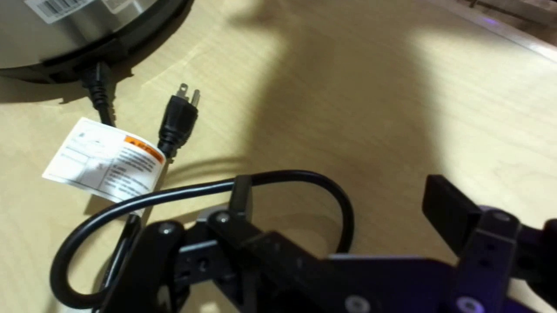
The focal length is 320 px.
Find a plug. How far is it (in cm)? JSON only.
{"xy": [180, 112], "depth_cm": 21.9}
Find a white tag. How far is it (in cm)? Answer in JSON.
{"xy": [107, 162], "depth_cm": 20.5}
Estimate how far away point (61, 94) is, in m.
0.30
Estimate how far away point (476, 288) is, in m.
0.07
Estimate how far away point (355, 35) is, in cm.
28.6
